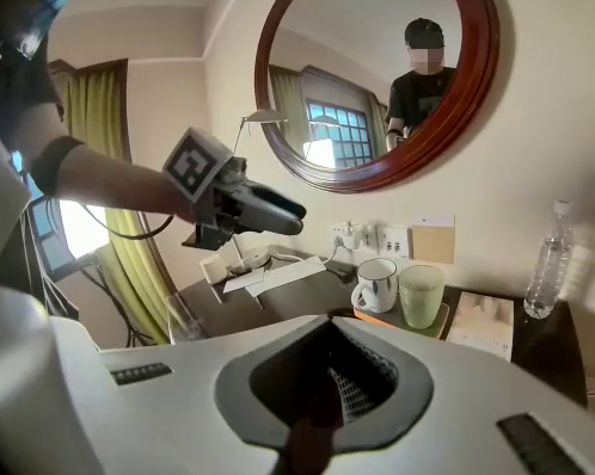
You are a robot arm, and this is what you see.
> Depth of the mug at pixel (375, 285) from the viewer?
Around 29.8 centimetres.
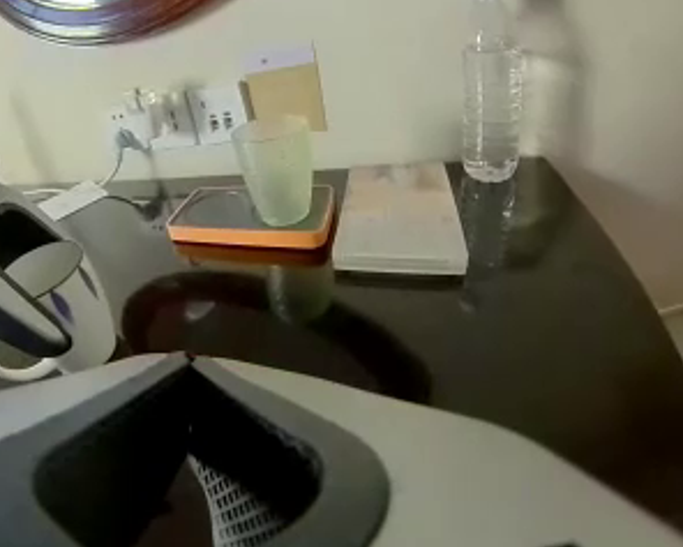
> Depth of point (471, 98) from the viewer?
Around 37.8 centimetres.
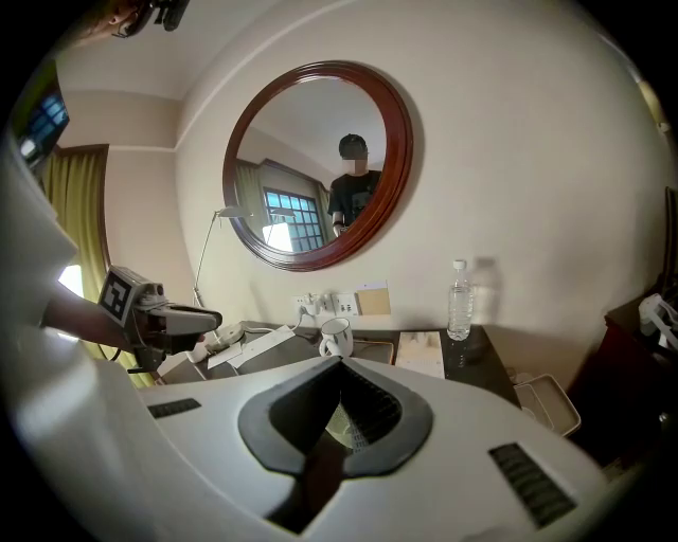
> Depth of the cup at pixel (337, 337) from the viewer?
Around 37.4 centimetres.
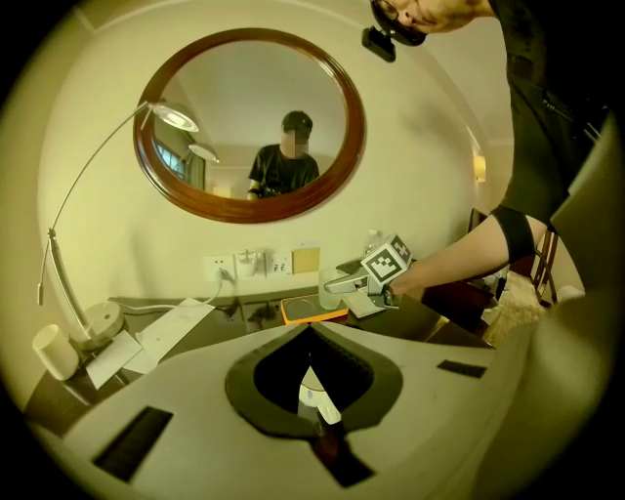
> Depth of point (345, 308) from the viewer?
Around 39.7 centimetres.
